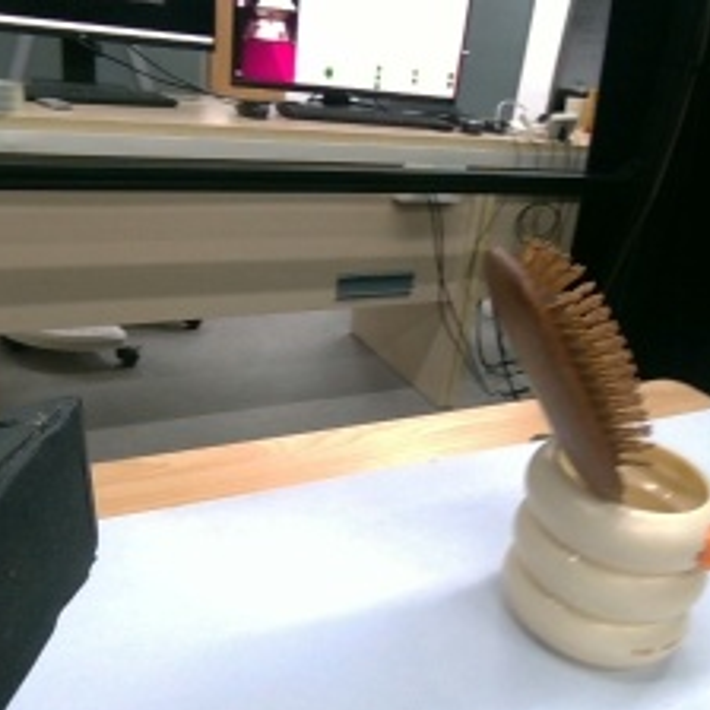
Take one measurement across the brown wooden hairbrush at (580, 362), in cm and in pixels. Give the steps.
Real size ≈ 4.3 cm
Edge pixels: (532, 385), (625, 343)
Size in the image = √((625 - 532)² + (385 - 343)²) = 102 px
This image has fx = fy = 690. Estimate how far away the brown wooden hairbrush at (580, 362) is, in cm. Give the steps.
Depth = focal length × real size / size in the image = 690 × 4.3 / 102 = 29.1 cm
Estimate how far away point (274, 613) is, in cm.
38.0
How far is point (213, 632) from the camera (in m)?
0.36
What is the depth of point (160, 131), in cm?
131.7
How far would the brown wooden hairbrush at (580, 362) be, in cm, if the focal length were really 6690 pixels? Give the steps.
Depth = focal length × real size / size in the image = 6690 × 4.3 / 102 = 282.0 cm
